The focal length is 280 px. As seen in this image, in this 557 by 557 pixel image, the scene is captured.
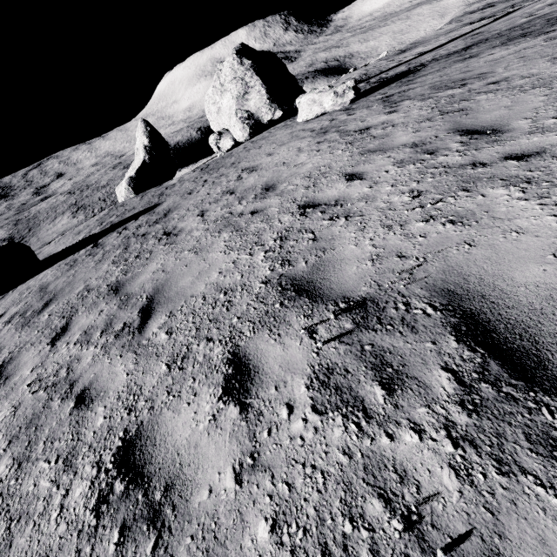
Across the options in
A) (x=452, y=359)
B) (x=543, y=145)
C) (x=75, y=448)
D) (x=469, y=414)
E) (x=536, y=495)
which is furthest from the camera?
(x=543, y=145)

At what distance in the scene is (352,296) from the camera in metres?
2.68

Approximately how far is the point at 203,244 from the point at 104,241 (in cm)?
604

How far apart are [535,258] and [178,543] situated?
10.4 feet

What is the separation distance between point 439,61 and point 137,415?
56.6ft

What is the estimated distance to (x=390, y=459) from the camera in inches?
61.7

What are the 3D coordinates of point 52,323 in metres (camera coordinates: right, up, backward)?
(-4.34, -0.86, -5.36)

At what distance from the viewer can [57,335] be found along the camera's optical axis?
480 cm

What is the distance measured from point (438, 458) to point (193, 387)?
1964 millimetres

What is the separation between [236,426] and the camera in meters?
2.09

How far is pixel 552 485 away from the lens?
1259 millimetres

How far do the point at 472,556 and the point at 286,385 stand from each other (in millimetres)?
1311

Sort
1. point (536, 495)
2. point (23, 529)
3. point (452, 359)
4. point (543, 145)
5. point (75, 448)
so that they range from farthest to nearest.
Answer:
point (543, 145) → point (75, 448) → point (23, 529) → point (452, 359) → point (536, 495)

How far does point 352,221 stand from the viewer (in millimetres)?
3768

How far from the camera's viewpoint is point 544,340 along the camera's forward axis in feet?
5.66

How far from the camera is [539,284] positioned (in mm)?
2016

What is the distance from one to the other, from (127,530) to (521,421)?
247cm

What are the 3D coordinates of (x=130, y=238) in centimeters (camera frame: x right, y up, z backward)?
(-445, 119, -834)

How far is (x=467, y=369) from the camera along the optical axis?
5.82 ft

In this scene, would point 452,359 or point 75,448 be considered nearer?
point 452,359

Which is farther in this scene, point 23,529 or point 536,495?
point 23,529

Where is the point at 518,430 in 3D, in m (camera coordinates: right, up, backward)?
(1.25, -0.79, -1.45)

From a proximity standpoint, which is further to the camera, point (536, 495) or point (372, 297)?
point (372, 297)
